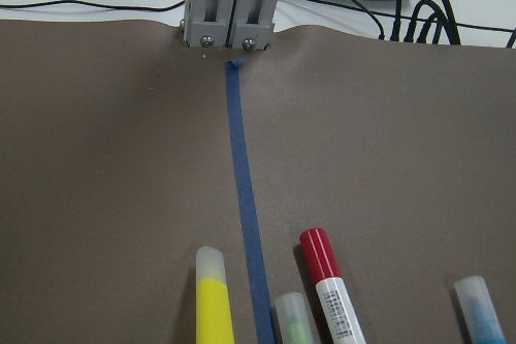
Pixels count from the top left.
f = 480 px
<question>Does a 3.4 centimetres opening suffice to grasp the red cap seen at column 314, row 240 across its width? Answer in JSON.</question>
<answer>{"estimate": true}</answer>
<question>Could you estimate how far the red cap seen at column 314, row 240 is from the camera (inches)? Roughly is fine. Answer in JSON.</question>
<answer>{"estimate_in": 11}</answer>
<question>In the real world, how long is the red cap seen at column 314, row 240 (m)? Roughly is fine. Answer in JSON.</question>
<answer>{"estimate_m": 0.03}</answer>
